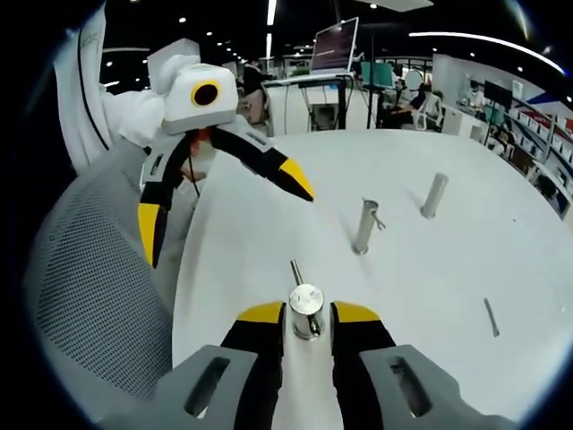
**Question:** Compute the norm of the vector from point (452, 156) to point (406, 235). Answer in inches. Tell me briefly.
**Answer:** Best guess: 16.6 in.

**Question:** Point (406, 235) is how far from the camera (inches)? Answer in a sentence.
**Answer:** It's 8.1 in away.

**Question:** Say the depth of point (309, 328). Answer in inches. Tell me briefly.
**Answer:** 4.6 in from the camera.

**Question:** Distance, point (404, 116) to point (309, 328) (inches)? Tell me briefly.
**Answer:** Around 96.1 in.

